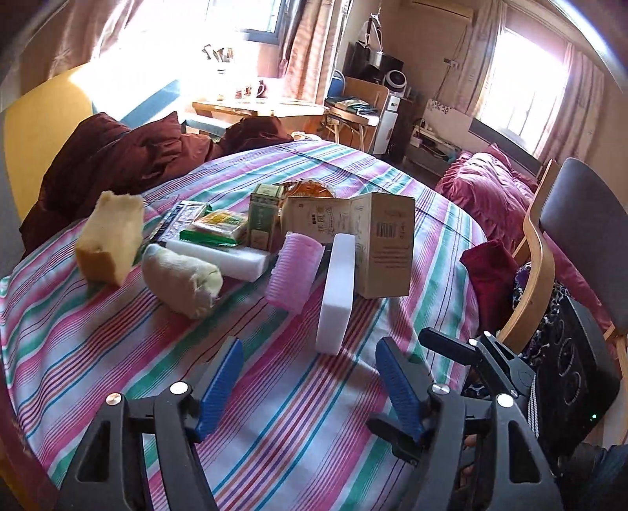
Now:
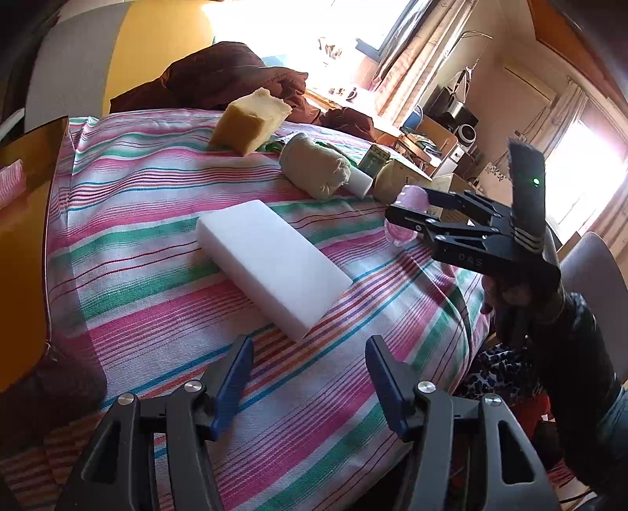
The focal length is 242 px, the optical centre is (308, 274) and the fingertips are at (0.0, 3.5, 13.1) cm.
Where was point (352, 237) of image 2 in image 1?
[254, 360]
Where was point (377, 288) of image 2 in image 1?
[291, 431]
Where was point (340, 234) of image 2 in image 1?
[239, 367]
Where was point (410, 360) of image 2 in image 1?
[342, 500]
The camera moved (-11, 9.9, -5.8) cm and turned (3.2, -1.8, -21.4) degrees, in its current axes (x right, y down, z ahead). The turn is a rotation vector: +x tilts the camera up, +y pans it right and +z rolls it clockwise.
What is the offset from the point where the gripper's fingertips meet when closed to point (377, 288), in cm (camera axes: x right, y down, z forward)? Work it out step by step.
Same point in image 1: (291, 431)
Lens distortion: too large to triangulate
Depth by eye ≈ 20.0 cm
Right of the camera ≈ 5.9 cm
Down from the camera ≈ 1.1 cm
Offset = (right, down, depth) - fingertips = (5.9, 1.1, 20.0) - (0.0, 3.5, 13.1) = (5.9, -2.4, 6.9) cm
If I closed now, would that point be between the fingertips? no
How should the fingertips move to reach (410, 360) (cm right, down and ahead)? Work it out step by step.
Same point in image 1: (342, 500)
Lens distortion: too large to triangulate
Depth by eye ≈ 16.4 cm
Right of the camera ≈ 7.7 cm
Down from the camera ≈ 6.5 cm
Offset = (right, down, depth) - fingertips = (7.7, 6.5, 16.4) - (0.0, 3.5, 13.1) = (7.7, 3.0, 3.3) cm
If I closed now, would that point be between the fingertips? no
